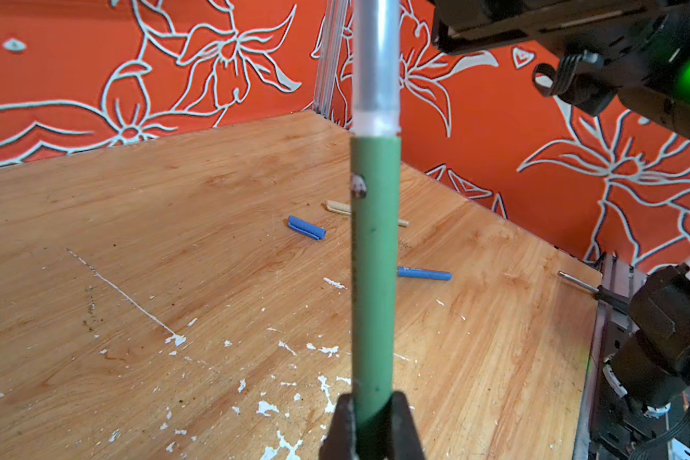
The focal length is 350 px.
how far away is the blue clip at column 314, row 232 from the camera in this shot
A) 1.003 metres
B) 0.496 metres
B

